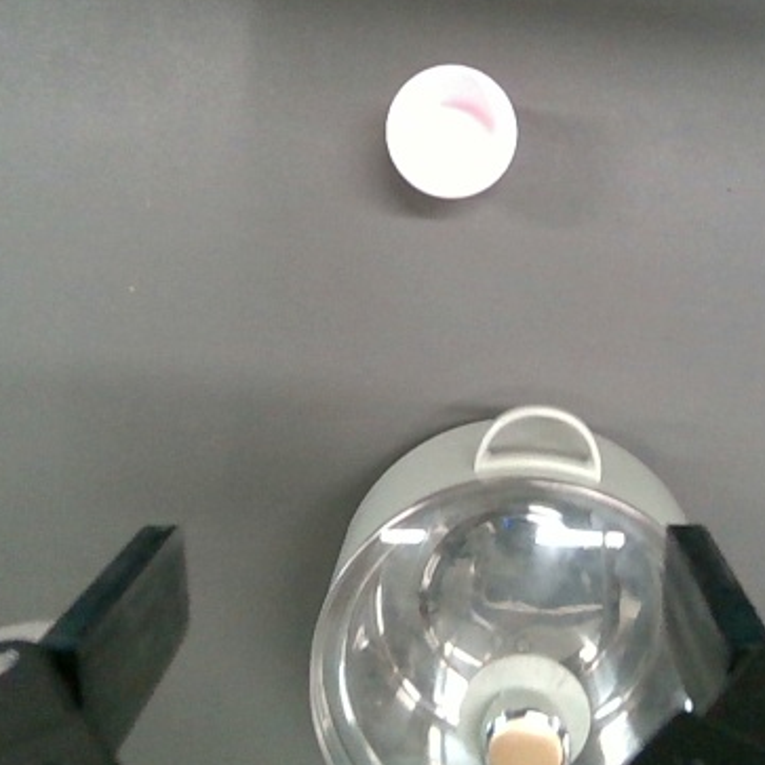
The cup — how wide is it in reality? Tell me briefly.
Probably around 84 mm.
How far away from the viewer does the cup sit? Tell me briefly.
Roughly 544 mm from the viewpoint.
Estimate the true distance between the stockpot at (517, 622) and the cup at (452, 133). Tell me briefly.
Roughly 336 mm.
